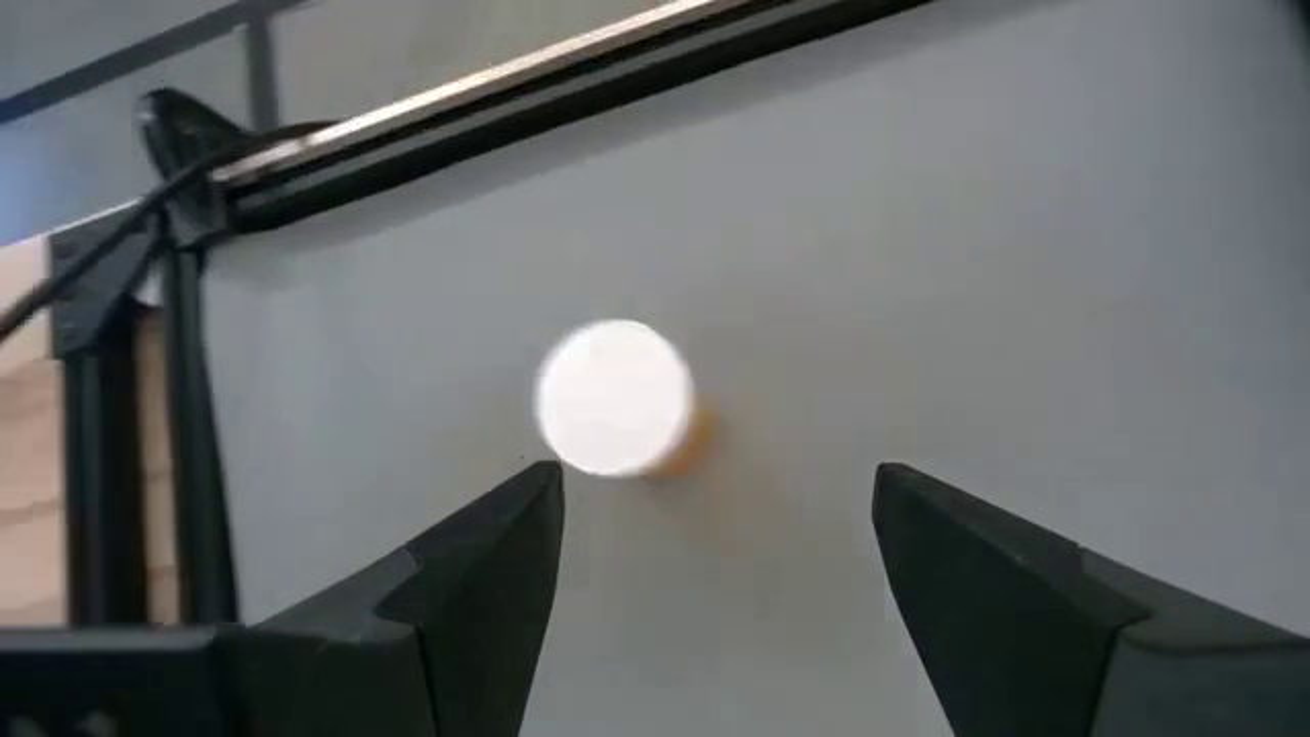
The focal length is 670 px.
(1) Please report the distance between the lens and the orange bottle at pixel 617,400.
Solution: roughly 18.8 cm
(2) Check whether the orange bottle at pixel 617,400 measures more than 6.5 cm from side to side. Reply YES or NO.
Solution: NO
(3) I need the actual distance from the orange bottle at pixel 617,400 to the black rail at pixel 535,93, not the on-screen one.
Solution: roughly 15.5 cm
